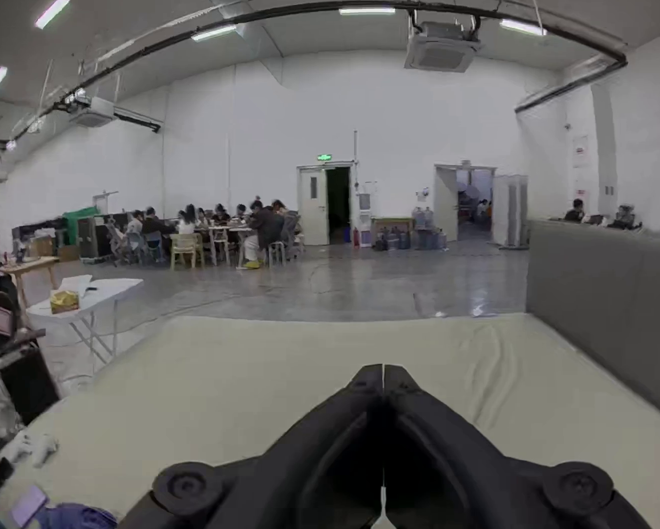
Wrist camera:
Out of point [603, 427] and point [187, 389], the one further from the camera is point [187, 389].
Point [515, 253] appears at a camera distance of 17.2 feet.
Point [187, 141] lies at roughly 23.8 feet from the camera.
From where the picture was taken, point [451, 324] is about 4.1 feet away.
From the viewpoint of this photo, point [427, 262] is 16.0 feet away.
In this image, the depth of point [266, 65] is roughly 18.2 feet.
